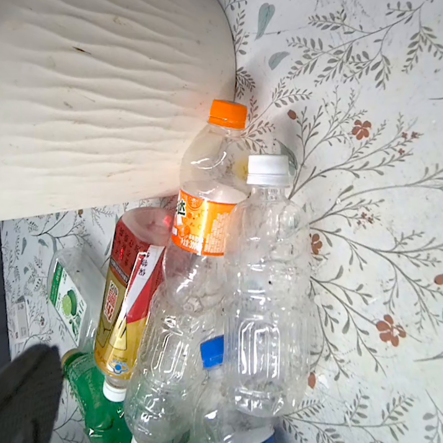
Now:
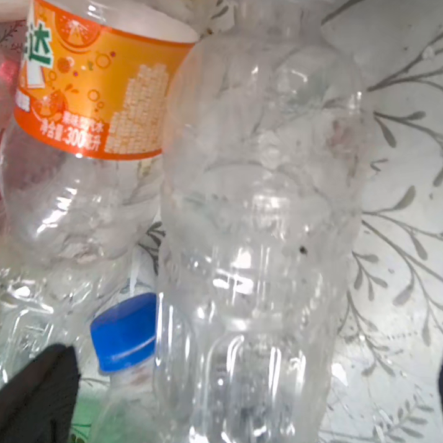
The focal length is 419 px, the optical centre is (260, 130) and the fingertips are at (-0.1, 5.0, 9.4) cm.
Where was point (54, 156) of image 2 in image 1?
[185, 256]
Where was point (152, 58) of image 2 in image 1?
[222, 210]
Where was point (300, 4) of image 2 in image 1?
[277, 188]
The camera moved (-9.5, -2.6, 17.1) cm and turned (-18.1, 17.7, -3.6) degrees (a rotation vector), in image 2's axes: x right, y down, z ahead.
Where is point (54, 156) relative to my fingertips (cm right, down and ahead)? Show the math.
Match in image 1: (185, 256)
Lens distortion: small, but non-square pixels can throw off triangulation
Depth ≈ 13.9 cm
Right of the camera = (x - centre x) · depth / focal length = (54 - 260) · 13.9 / 419 = -6.8 cm
Down from the camera = (y - centre y) · depth / focal length = (156 - 130) · 13.9 / 419 = 0.9 cm
From the fingertips = (right, down, depth) - fingertips = (-6.8, 0.9, 13.9) - (-0.1, 5.0, 9.4) = (-6.7, -4.1, 4.5) cm
Between the fingers? no
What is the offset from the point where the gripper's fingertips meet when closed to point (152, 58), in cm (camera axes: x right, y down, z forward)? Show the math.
Match in image 1: (222, 210)
Lens distortion: small
With the camera's turn undone = (222, 210) rotated by (18.1, -17.7, 3.6) degrees = (82, 69)
Shift in x = 82 - 152 = -70 px
Pixels from centre = 82 - 260 = -178 px
Depth = (focal length · move right - pixels from centre · move ahead) / shift = (419 · (-9.5) - (-178) · 17.1) / (-70) = (-3980.5 - (-3043.8)) / (-70) = -936.7 / (-70) = 13.4 cm
Right of the camera = (x - centre x) · depth / focal length = (152 - 260) · 13.4 / 419 = -3.5 cm
Down from the camera = (y - centre y) · depth / focal length = (58 - 130) · 13.4 / 419 = -2.3 cm
From the fingertips = (right, down, depth) - fingertips = (-3.5, -2.3, 13.4) - (-0.1, 5.0, 9.4) = (-3.4, -7.3, 4.0) cm
Between the fingers? no
